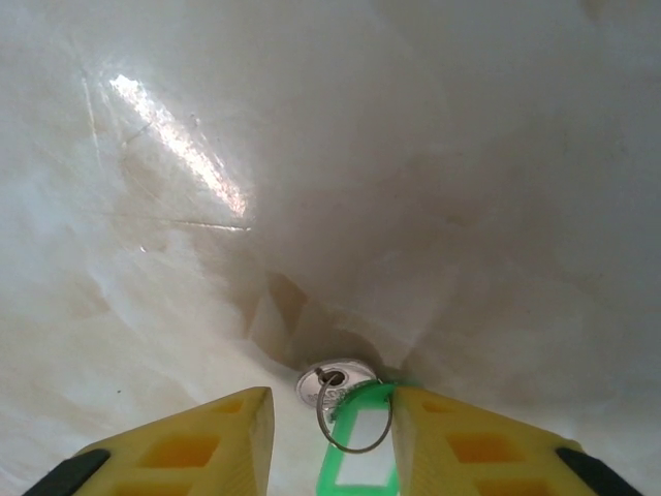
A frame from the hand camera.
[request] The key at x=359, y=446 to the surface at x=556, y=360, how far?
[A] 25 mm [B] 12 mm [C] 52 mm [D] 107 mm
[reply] C
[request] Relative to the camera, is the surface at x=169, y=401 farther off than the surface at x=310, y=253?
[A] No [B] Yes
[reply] B
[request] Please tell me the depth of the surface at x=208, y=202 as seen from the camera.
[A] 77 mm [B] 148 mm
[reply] A
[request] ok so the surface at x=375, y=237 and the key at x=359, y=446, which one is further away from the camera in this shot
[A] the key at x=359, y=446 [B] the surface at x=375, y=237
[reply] A
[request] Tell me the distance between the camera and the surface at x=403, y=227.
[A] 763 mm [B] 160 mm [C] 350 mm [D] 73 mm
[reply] D
